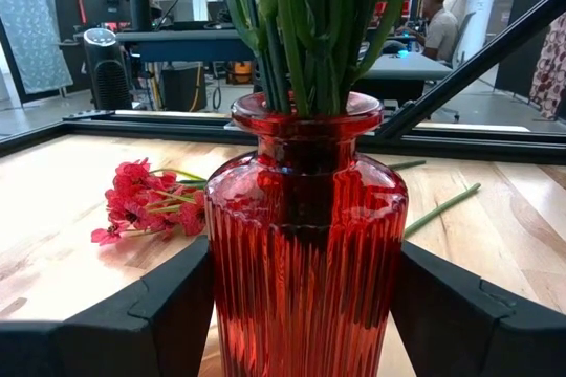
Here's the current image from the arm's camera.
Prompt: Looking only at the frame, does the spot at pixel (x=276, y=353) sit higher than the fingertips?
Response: No.

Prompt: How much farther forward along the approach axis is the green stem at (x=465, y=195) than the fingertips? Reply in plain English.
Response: Something like 203 mm.

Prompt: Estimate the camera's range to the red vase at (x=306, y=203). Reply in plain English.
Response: Somewhere near 76 mm.

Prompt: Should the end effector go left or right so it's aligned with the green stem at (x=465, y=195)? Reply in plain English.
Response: Should be right.

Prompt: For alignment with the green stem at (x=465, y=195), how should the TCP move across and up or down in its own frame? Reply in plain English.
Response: The gripper should go 175 mm right and 57 mm down.

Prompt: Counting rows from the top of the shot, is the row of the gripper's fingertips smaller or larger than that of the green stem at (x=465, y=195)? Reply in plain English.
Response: The row number is larger for the gripper's fingertips.

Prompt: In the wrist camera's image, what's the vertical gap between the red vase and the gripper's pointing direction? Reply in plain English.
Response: 27 mm up in the tool frame.

